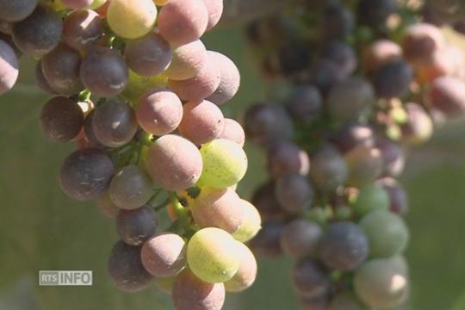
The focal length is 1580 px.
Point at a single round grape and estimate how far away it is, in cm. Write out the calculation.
Position in the image: (213, 255)
Edges: (200, 230), (226, 281)
Size in pixels = √((226 − 200)² + (281 − 230)²) = 57 px
Real size ≈ 1.5 cm
Distance = focal length × real size ÷ size in pixels = 1580 × 1.5 ÷ 57 = 41.6 cm
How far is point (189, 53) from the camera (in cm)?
39.6
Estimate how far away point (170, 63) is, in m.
0.397
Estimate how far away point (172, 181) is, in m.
0.398
